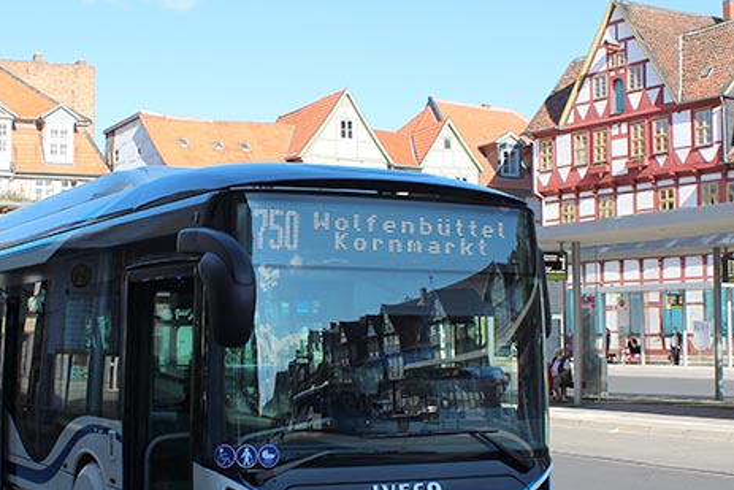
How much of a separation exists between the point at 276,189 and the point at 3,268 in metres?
5.26

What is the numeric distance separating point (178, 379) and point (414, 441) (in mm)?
1618

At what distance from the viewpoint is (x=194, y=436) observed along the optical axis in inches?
311

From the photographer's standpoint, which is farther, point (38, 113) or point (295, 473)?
point (38, 113)

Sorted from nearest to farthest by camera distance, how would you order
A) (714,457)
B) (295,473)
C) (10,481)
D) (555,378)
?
(295,473), (10,481), (714,457), (555,378)

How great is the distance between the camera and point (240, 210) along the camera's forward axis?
793cm

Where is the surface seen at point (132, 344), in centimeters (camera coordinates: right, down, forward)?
(-158, 67, 905)

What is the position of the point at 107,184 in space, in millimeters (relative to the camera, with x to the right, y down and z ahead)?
(-2198, -511, 11381)

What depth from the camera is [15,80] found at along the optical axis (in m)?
70.1

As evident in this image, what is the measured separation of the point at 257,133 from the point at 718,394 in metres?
48.2

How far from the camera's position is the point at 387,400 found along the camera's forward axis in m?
7.99

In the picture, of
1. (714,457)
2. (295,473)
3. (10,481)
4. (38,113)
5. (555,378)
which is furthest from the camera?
(38,113)

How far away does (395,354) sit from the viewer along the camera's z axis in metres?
8.06

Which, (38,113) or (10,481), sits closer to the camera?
(10,481)

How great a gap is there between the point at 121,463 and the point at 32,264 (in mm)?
3082

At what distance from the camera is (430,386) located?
26.7ft

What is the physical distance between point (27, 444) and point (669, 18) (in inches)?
2029

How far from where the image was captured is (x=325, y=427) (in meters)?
7.82

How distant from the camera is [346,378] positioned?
26.0 ft

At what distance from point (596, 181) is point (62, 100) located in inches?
1305

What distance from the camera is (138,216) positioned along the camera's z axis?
9250mm

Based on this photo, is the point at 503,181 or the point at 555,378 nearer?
the point at 555,378

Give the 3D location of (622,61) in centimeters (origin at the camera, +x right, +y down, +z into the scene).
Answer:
(1062, -769, 5812)
